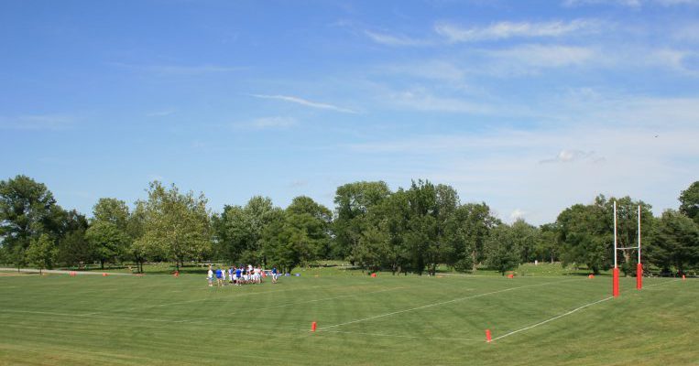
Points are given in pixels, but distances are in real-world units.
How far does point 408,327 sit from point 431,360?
6617mm

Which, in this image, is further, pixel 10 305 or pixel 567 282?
pixel 567 282

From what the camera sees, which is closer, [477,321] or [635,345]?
[635,345]

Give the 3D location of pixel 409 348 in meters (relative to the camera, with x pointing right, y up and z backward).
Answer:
(2.29, -6.27, -21.36)

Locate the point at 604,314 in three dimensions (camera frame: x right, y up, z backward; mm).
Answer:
(12605, -6507, -27891)

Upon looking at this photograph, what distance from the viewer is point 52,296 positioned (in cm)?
4141

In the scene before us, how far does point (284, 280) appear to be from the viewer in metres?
56.2

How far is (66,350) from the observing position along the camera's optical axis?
67.1 feet

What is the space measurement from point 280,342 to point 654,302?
71.4 ft

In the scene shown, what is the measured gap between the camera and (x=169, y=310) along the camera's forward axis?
3234 cm

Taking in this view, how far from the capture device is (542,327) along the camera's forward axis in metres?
24.7

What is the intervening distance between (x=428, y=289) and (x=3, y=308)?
2837 centimetres

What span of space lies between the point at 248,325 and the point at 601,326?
16.0m

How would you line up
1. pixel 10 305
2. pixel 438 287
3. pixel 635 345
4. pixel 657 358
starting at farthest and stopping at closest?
pixel 438 287
pixel 10 305
pixel 635 345
pixel 657 358

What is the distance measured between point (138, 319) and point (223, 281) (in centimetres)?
2834

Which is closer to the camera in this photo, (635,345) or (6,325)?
(635,345)

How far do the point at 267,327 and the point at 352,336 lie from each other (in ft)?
15.3

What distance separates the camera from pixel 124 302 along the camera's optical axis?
121 feet

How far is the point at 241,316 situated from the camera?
2967 centimetres

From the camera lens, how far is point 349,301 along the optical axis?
1394 inches

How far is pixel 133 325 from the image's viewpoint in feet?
89.8

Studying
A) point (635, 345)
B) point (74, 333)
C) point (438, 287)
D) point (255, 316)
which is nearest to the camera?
point (635, 345)

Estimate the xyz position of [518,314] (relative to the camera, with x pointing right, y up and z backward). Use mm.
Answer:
(8521, -6645, -28484)
